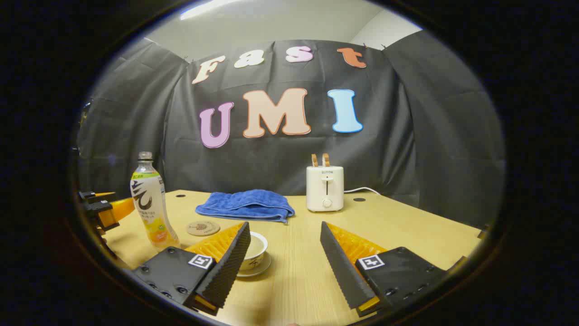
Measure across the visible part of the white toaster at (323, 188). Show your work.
Physical size ≈ 12.9 cm
Edges: (306, 188), (343, 188)
Size in pixels = 343 - 306 = 37 px
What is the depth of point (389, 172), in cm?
68.7
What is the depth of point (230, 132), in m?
0.83
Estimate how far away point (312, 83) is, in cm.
77.5
